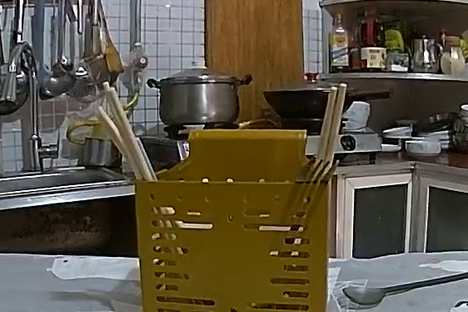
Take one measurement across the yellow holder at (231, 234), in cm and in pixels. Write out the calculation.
True size ≈ 15.0 cm
Edges: (138, 234), (328, 239)
Size in the image = √((328 - 138)² + (239 - 234)²) = 190 px
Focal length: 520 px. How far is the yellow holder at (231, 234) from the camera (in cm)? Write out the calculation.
Distance = focal length × true size / size in the image = 520 × 15.0 / 190 = 41.1 cm
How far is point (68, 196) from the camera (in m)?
1.106
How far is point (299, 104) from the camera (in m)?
1.659
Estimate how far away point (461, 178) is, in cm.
152.6
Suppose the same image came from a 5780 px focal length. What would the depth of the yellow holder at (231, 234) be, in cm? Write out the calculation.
Distance = focal length × true size / size in the image = 5780 × 15.0 / 190 = 456.3 cm
